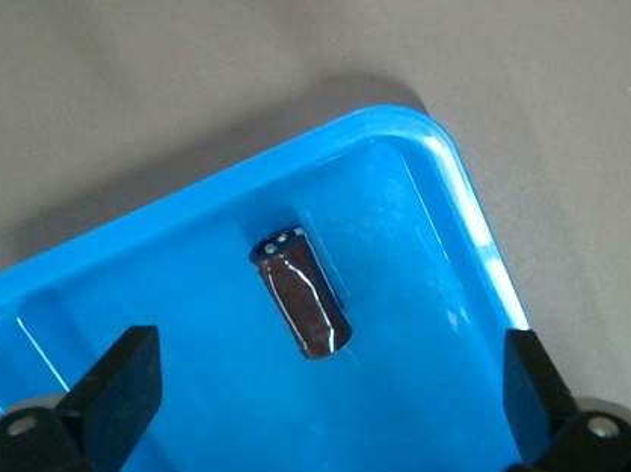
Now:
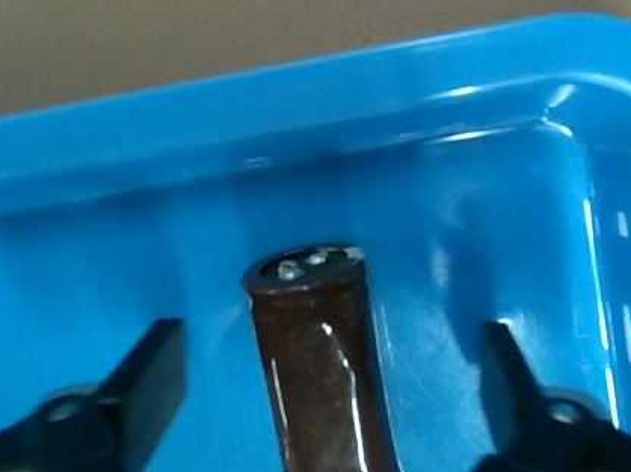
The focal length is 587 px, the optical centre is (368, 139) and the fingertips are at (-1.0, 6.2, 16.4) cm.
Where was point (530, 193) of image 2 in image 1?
[377, 174]
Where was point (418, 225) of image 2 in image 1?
[329, 204]
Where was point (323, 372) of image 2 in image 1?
[298, 289]
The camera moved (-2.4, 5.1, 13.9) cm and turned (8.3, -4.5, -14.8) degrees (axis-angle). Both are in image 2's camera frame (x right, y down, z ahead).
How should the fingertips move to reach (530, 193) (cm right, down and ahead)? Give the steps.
Match in image 1: (377, 174)
Lens distortion: small
With the camera's turn undone = (377, 174) rotated by (-8.3, 4.5, 14.8) degrees = (403, 267)
Parallax in x = 403 − 530 = -127 px
Pixels from centre = 403 − 368 = 35 px
Depth = (focal length × move right − pixels from centre × move ahead) ÷ parallax = (587 × (-2.4) − 35 × 13.9) ÷ (-127) = (-1408.8 − 486.5) ÷ (-127) = -1895.3 ÷ (-127) = 14.9 cm
Right of the camera = (x − centre x) × depth ÷ focal length = (530 − 368) × 14.9 ÷ 587 = 4.1 cm
Down from the camera = (y − centre y) × depth ÷ focal length = (193 − 139) × 14.9 ÷ 587 = 1.4 cm
Offset = (right, down, depth) − fingertips = (4.1, 1.4, 14.9) − (-1.0, 6.2, 16.4) = (5.1, -4.8, -1.5) cm
Between the fingers? no
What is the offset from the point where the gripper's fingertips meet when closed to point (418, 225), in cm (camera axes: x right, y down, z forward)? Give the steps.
Match in image 1: (329, 204)
Lens distortion: small
With the camera's turn undone = (329, 204) rotated by (-8.3, 4.5, 14.8) degrees = (348, 284)
Parallax in x = 348 − 418 = -70 px
Pixels from centre = 348 − 368 = -20 px
Depth = (focal length × move right − pixels from centre × move ahead) ÷ parallax = (587 × (-2.4) − (-20) × 13.9) ÷ (-70) = (-1408.8 − (-278)) ÷ (-70) = -1130.8 ÷ (-70) = 16.2 cm
Right of the camera = (x − centre x) × depth ÷ focal length = (418 − 368) × 16.2 ÷ 587 = 1.4 cm
Down from the camera = (y − centre y) × depth ÷ focal length = (225 − 139) × 16.2 ÷ 587 = 2.4 cm
Offset = (right, down, depth) − fingertips = (1.4, 2.4, 16.2) − (-1.0, 6.2, 16.4) = (2.4, -3.8, -0.2) cm
Between the fingers? no
